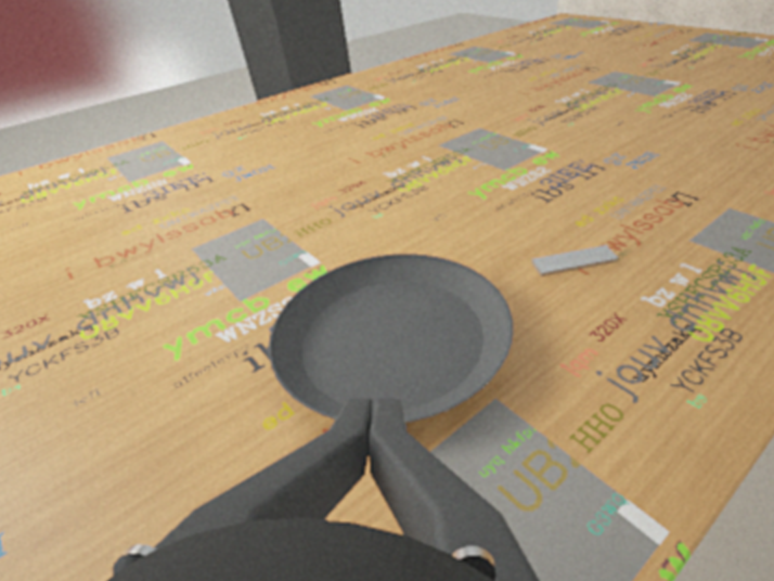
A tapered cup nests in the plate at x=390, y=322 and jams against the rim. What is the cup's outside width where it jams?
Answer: 15 cm
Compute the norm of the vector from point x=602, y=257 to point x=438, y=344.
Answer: 16 cm
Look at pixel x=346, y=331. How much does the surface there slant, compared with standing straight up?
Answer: 90 degrees
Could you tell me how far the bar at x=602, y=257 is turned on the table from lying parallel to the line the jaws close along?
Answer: 12 degrees
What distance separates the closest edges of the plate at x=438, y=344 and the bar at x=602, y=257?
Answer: 5 cm
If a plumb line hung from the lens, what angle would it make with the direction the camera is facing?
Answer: 52 degrees
